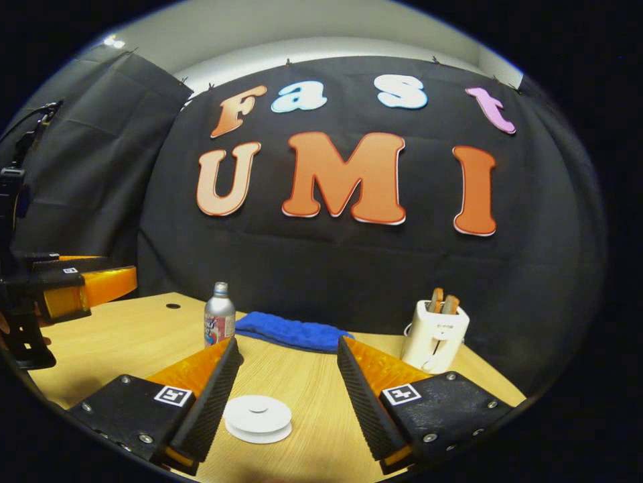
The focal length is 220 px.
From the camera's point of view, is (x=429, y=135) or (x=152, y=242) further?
(x=152, y=242)

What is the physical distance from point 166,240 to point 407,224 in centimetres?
92.4

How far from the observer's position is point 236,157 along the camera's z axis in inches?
27.44

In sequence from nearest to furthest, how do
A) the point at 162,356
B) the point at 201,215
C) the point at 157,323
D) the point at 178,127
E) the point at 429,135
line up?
the point at 162,356 → the point at 157,323 → the point at 429,135 → the point at 201,215 → the point at 178,127

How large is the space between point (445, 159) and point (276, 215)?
21.60 inches

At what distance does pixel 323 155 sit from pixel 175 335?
2.299ft

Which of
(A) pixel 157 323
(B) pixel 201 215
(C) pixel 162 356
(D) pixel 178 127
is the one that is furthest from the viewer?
(D) pixel 178 127

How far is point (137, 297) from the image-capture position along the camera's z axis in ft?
2.46

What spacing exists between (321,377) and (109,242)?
98.9cm

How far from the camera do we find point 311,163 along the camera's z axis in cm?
60.6

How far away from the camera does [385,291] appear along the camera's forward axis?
0.57 meters

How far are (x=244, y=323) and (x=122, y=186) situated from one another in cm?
87.4

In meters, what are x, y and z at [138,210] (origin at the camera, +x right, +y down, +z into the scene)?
(-0.876, -0.182, 0.750)

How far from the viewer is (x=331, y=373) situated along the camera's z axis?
37.0 centimetres

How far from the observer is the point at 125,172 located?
0.61 meters

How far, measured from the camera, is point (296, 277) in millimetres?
626

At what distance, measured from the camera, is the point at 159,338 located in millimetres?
354

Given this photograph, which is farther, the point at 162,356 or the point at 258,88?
the point at 258,88

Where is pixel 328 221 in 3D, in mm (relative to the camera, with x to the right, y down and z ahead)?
(21, -65, 598)

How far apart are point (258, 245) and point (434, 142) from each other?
2.165ft

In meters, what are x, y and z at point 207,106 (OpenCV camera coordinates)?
(-0.548, -0.820, 0.787)

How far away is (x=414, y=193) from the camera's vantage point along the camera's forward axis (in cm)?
52.7
